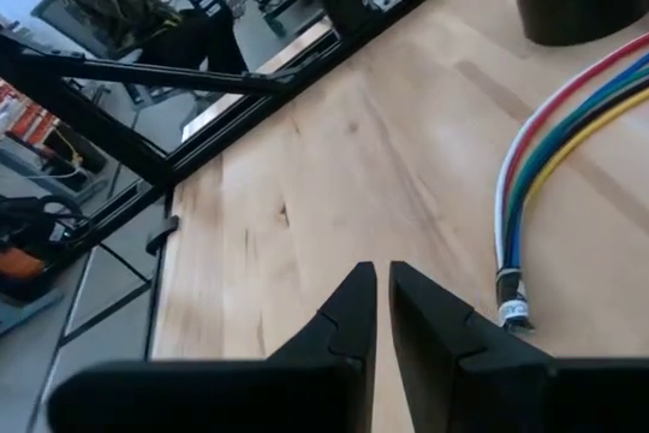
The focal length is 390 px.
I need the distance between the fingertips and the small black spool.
About 31.3 centimeters.
